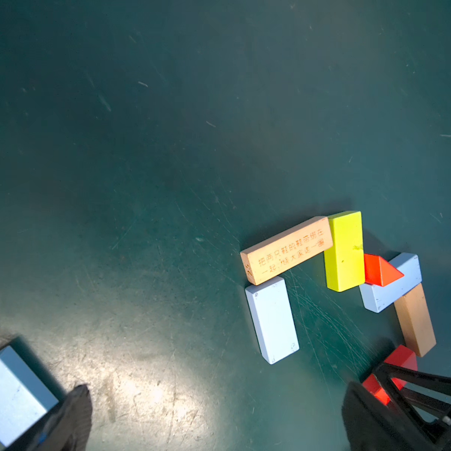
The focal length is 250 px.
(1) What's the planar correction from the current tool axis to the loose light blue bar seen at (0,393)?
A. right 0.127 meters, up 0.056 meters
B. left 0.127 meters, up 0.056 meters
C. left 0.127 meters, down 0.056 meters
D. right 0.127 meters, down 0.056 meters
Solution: C
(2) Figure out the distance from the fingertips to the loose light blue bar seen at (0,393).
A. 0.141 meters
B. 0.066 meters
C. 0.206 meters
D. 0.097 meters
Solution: A
